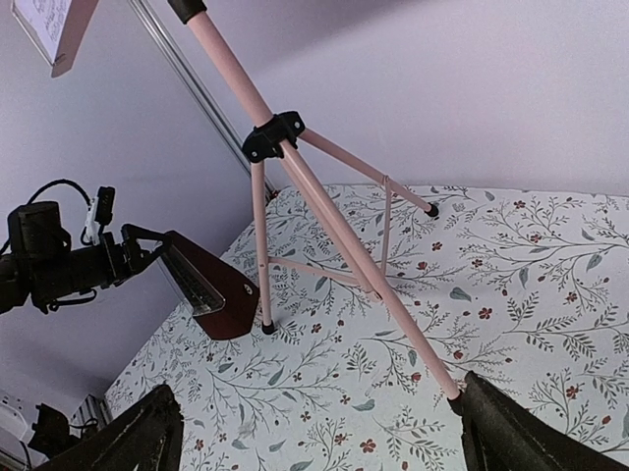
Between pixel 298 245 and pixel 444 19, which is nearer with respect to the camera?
pixel 444 19

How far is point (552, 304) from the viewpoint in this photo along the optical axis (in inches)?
12.15

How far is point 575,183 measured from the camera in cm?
39.8

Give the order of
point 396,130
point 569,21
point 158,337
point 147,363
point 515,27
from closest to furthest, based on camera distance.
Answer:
1. point 569,21
2. point 515,27
3. point 396,130
4. point 147,363
5. point 158,337

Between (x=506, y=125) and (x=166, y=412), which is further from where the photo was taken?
(x=506, y=125)

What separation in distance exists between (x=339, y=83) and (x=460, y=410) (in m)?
0.519

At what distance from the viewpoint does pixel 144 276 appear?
0.731 metres

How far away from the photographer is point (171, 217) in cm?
76.8

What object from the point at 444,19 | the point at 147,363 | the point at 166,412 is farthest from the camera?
the point at 147,363

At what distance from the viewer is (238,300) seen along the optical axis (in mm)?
540

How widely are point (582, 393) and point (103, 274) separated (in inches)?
22.52

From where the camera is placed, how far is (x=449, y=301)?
1.284 feet

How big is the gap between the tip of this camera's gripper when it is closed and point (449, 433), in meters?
0.266

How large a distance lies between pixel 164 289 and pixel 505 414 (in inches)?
32.38

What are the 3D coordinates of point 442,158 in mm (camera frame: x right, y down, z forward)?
(215, -127, 534)

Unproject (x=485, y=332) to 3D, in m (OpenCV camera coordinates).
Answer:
(0.191, 0.112, 0.335)

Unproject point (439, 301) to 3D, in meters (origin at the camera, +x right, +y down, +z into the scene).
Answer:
(0.157, 0.087, 0.400)

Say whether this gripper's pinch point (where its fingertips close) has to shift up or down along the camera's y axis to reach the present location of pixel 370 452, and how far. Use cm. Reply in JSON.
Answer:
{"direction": "down", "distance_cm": 17.8}

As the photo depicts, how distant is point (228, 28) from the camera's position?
57.3 centimetres

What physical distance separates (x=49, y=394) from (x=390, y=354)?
0.779 m

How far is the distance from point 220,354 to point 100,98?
0.611 metres

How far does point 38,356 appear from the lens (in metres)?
0.543

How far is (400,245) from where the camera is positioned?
0.513 m

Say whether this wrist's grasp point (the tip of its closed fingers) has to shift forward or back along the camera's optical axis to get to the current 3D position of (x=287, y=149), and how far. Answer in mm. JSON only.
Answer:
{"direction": "forward", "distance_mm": 182}

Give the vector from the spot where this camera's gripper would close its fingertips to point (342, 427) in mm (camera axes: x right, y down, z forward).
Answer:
(29, 168, 243)

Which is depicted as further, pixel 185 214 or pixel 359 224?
pixel 185 214

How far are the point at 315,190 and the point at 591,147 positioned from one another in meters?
0.397
